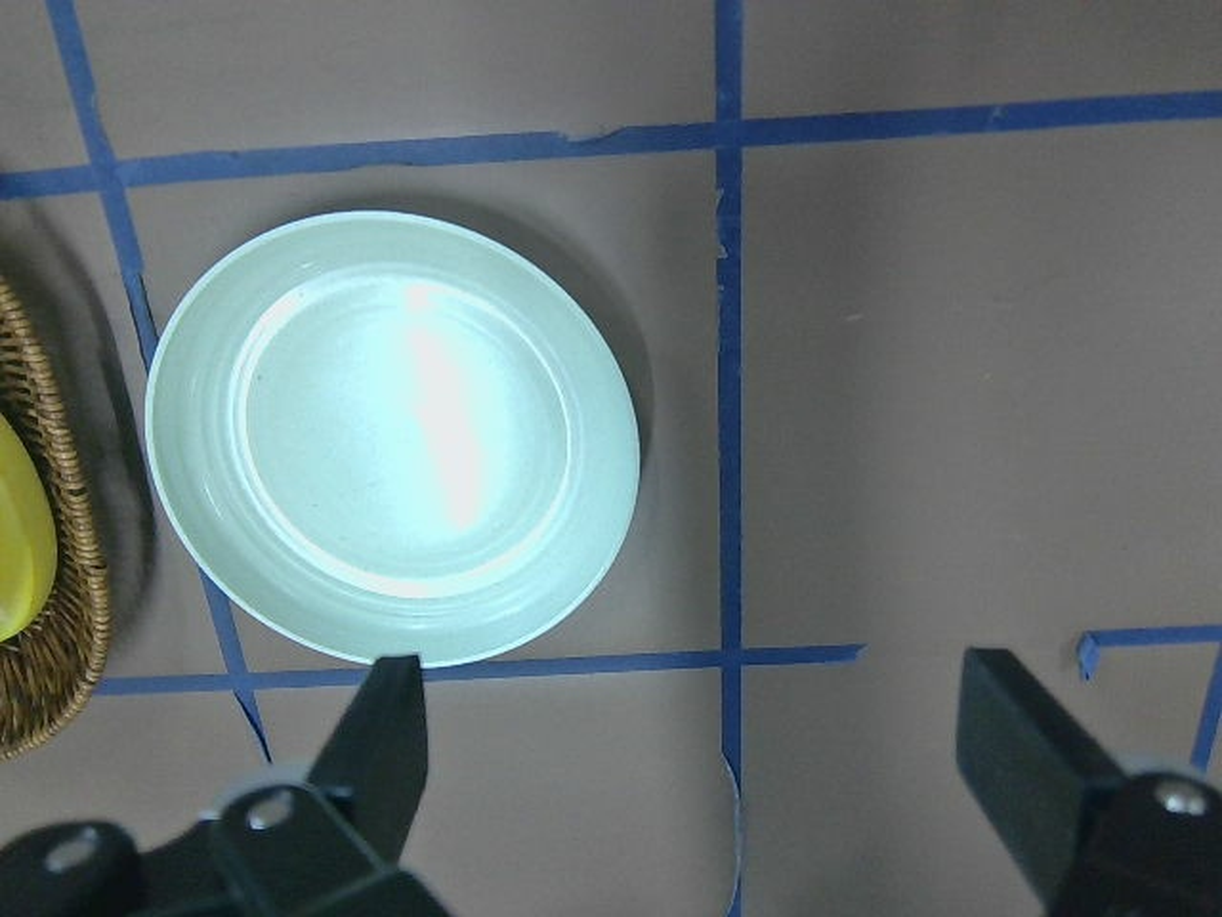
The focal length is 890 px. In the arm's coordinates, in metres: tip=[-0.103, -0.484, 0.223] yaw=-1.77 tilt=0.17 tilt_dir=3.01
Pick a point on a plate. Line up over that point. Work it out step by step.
Plate: at (392, 425)
Spot straight below the gripper: (657, 350)
Gap right in the picture ≈ -0.111 m
Gap up in the picture ≈ -0.027 m
Picture right, in the arm's axes = (cos(yaw), sin(yaw)) = (cos(-1.77), sin(-1.77)) = (-0.198, -0.980)
Picture up, in the arm's axes = (-sin(yaw), cos(yaw)) = (0.980, -0.198)
Move = gap right × picture right + gap up × picture up = -0.111 × (-0.198, -0.980) + (-0.027) × (0.980, -0.198) = (-0.004, 0.114) m
New position = tip + move = (-0.103, -0.484) + (-0.004, 0.114) = (-0.107, -0.370) m
Length of the move = √((-0.004)² + 0.114²) = 0.114 m
Lined up already (within 0.02 m)? 0.114 ≥ 0.02, so no
